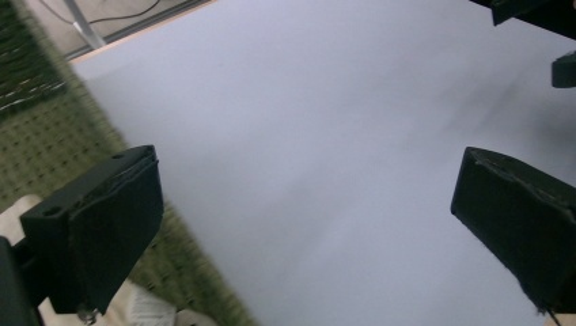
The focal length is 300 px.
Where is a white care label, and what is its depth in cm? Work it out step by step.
Position in the image: (151, 311)
Endpoints: (129, 305), (170, 305)
Apparent size = 170 - 129 = 41 px
Actual size ~ 2.5 cm
Distance = focal length * actual size / apparent size = 300 * 2.5 / 41 = 18.3 cm
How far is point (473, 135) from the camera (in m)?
0.289
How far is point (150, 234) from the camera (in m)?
0.084
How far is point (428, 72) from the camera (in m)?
0.342
